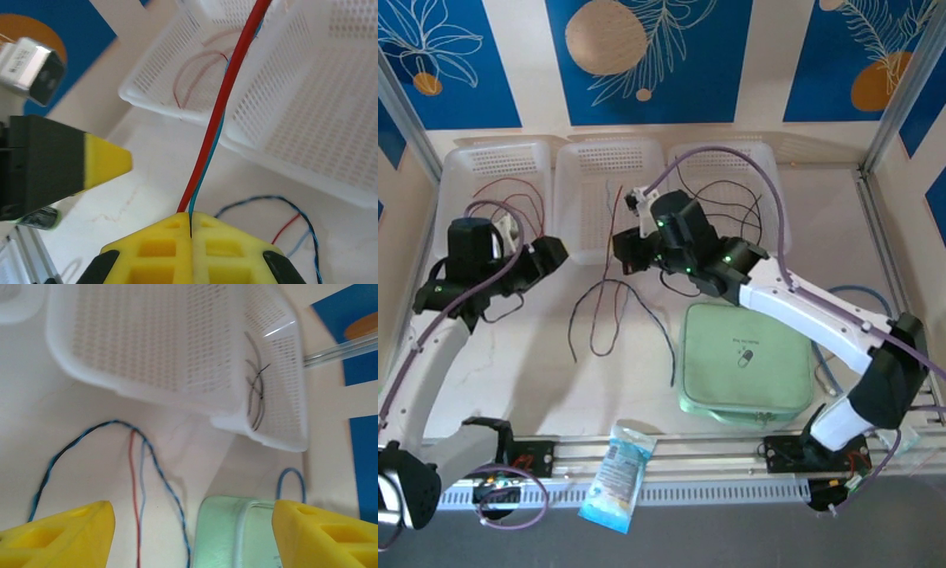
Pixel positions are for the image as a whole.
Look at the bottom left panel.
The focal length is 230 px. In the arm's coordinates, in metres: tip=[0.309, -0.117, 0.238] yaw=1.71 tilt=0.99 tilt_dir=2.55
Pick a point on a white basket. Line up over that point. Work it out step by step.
White basket: at (147, 343)
Going straight down, the gripper lands at: (46, 492)
Offset right in the image ~ 0.115 m
Offset up in the image ~ 0.223 m
Image right, in the arm's axes = (cos(yaw), sin(yaw)) = (cos(1.71), sin(1.71)) = (-0.139, 0.990)
Image up, in the arm's axes = (-sin(yaw), cos(yaw)) = (-0.990, -0.139)
Move = offset right * image right + offset up * image up = 0.115 * (-0.139, 0.990) + 0.223 * (-0.990, -0.139) = (-0.237, 0.083) m
New position = tip + move = (0.309, -0.117) + (-0.237, 0.083) = (0.072, -0.034) m
Distance to move = sqrt((-0.237)**2 + 0.083**2) = 0.251 m
Lined up before the move (within 0.02 m)? 0.251 >= 0.02, so no
